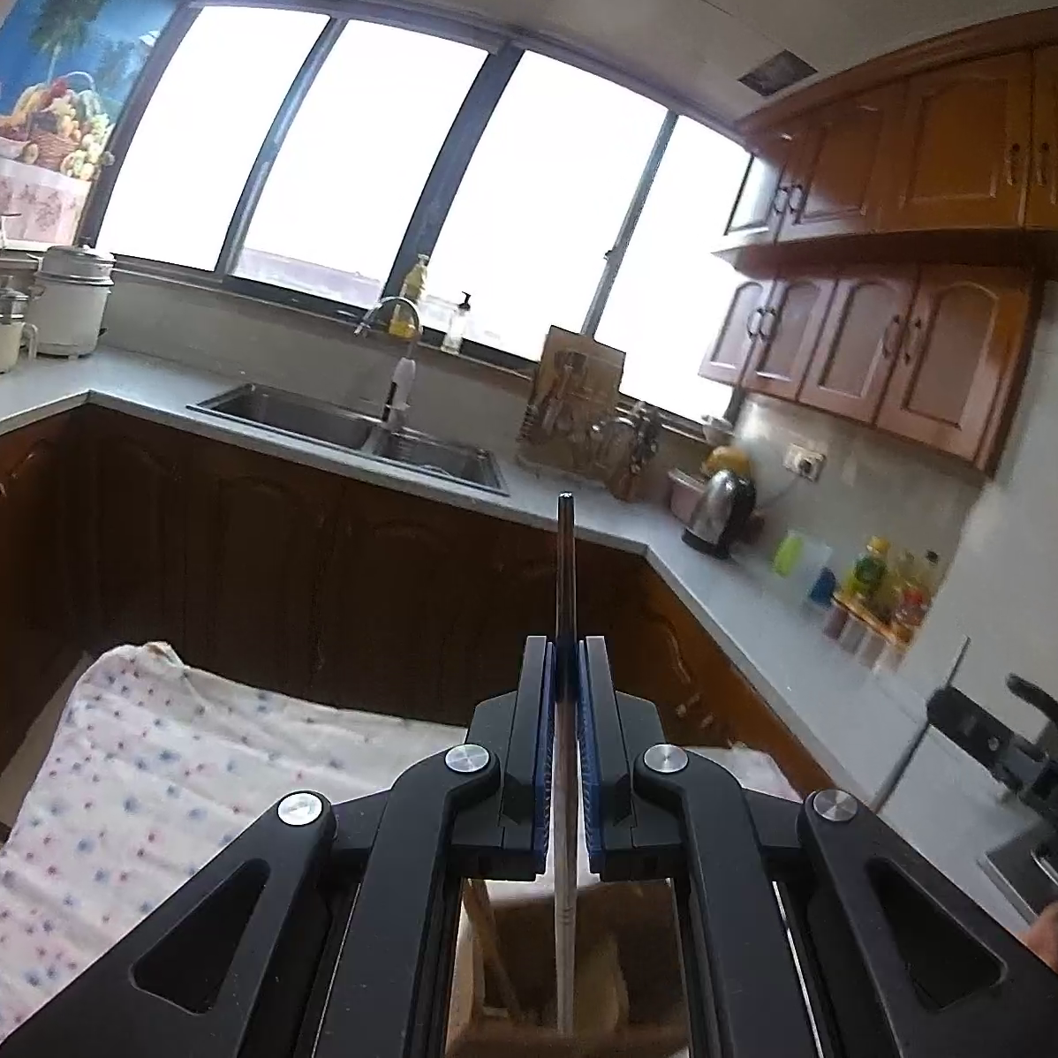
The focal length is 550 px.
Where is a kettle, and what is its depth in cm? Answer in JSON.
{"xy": [727, 502], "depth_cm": 139.4}
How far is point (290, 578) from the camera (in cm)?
113.7
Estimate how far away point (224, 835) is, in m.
0.29
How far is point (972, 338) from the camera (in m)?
0.82
